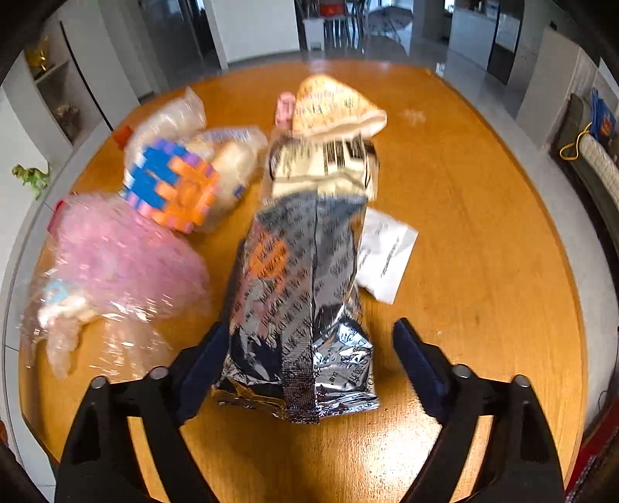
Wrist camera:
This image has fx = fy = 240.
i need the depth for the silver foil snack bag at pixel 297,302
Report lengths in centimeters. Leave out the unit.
9.4
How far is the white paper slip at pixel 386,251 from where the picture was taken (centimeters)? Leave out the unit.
14.3
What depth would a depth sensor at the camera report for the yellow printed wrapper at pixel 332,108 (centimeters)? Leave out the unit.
20.9
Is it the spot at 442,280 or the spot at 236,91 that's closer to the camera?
spot at 442,280
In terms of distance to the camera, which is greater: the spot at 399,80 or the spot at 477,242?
spot at 399,80
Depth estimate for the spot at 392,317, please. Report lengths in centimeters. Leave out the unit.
13.7
